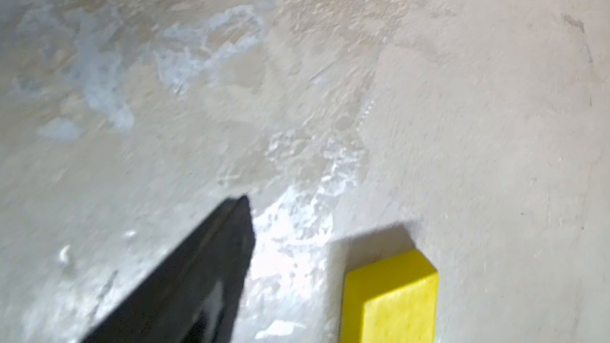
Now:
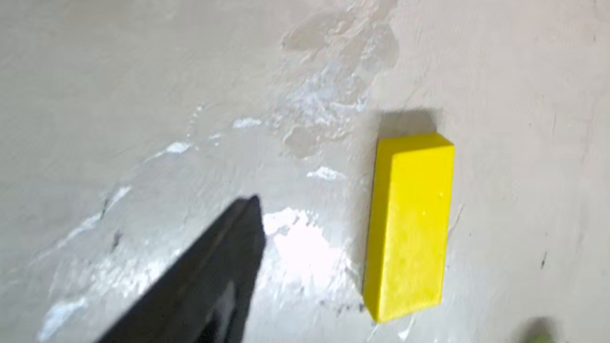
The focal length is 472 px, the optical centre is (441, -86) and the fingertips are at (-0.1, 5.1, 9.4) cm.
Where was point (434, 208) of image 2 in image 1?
out of view
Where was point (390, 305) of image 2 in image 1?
out of view
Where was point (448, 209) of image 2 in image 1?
[431, 340]
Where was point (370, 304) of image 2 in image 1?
out of view
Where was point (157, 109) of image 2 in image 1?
[42, 304]
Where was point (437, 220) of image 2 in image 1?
out of view
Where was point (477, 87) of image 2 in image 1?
[462, 184]
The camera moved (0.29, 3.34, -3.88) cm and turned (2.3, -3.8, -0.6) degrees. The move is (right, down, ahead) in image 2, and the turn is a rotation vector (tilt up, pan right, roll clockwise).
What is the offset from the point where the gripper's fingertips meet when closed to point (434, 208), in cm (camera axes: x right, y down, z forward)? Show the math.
Same point in image 1: out of view, so can't triangulate
Estimated depth ≈ 19.6 cm
Right of the camera ≈ -0.3 cm
Down from the camera ≈ 11.4 cm
Offset = (right, down, depth) - fingertips = (-0.3, 11.4, 19.6) - (-0.1, 5.1, 9.4) = (-0.2, 6.3, 10.2) cm
Would closing now pinch that exact spot? no
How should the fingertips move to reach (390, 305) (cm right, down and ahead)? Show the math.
Same point in image 1: out of view, so can't triangulate
Estimated depth ≈ 18.6 cm
Right of the camera ≈ -2.0 cm
Down from the camera ≈ 14.4 cm
Offset = (right, down, depth) - fingertips = (-2.0, 14.4, 18.6) - (-0.1, 5.1, 9.4) = (-1.9, 9.3, 9.2) cm
Would closing now pinch that exact spot? no
